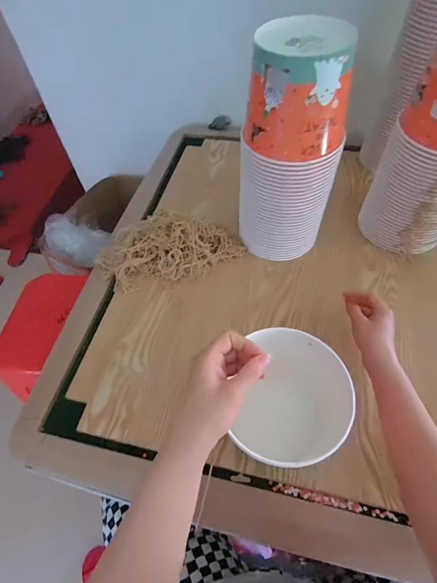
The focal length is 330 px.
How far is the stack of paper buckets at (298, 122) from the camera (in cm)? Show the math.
Opposite edges: (307, 15), (278, 260)
Physical span: about 41.3 cm
Span in the image = sqrt((307 - 278)^2 + (260 - 15)^2) = 247 px
Distance from the camera = focal length * physical span / span in the image = 330 * 41.3 / 247 = 55.2 cm
